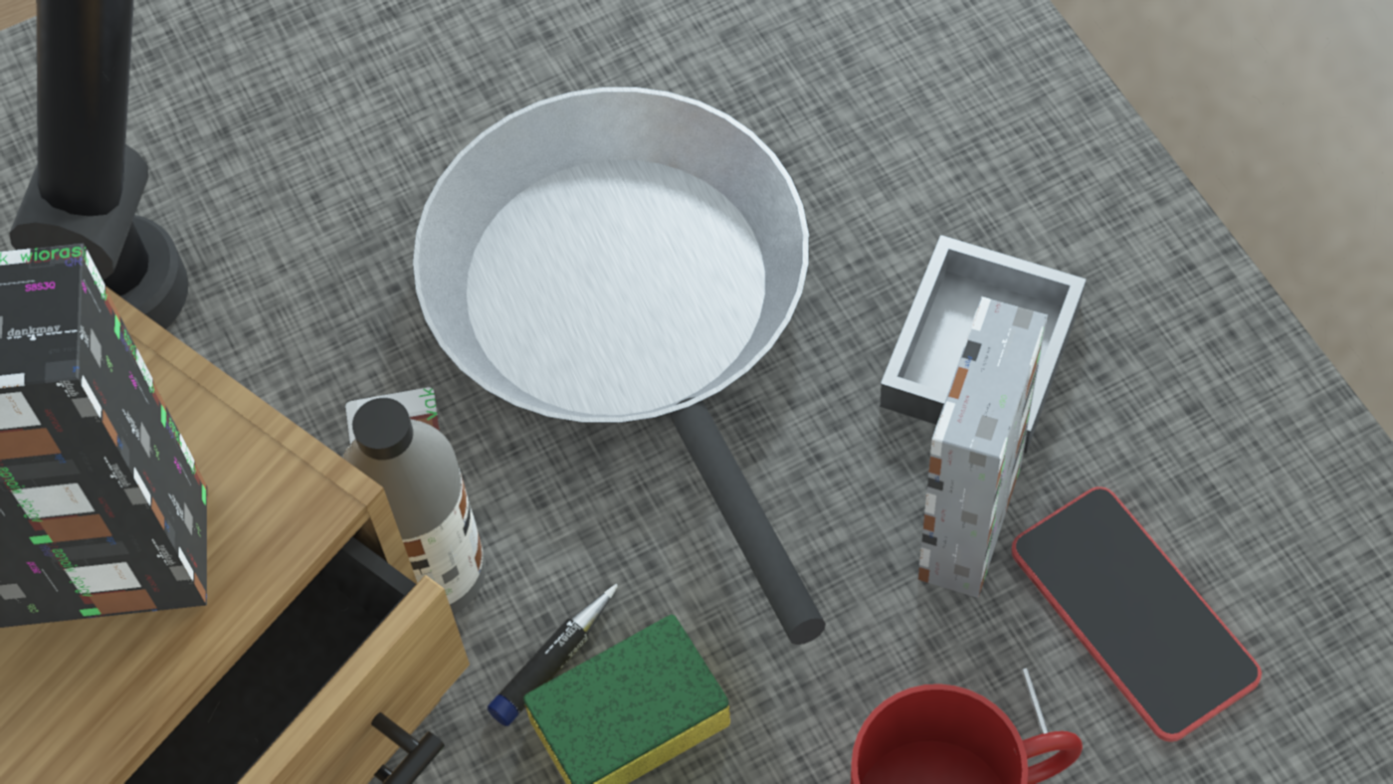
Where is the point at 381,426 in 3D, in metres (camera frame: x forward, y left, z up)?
(1.192, 0.162, -0.018)

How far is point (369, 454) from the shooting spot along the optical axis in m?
1.194

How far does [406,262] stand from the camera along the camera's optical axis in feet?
4.779

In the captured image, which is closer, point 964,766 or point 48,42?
point 48,42

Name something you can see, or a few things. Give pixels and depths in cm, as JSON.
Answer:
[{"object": "sponge", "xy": [629, 707], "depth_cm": 126.9}, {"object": "pan", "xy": [623, 279], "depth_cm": 143.9}]

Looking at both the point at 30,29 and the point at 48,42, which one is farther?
the point at 30,29

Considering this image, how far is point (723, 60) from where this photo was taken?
1522 millimetres

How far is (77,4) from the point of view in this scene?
1.139 meters

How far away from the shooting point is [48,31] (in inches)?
46.15

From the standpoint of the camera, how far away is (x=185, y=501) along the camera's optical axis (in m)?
1.064

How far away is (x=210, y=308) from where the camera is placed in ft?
4.745

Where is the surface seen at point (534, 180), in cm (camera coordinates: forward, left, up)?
(147.6, 10.3, 13.5)

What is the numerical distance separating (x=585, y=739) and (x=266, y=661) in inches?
7.20

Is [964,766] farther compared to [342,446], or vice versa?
[342,446]

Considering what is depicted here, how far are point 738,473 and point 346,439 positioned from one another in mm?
249

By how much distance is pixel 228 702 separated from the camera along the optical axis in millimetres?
1181

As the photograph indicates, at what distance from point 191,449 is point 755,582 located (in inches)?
14.24

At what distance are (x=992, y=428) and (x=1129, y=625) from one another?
7.60 inches
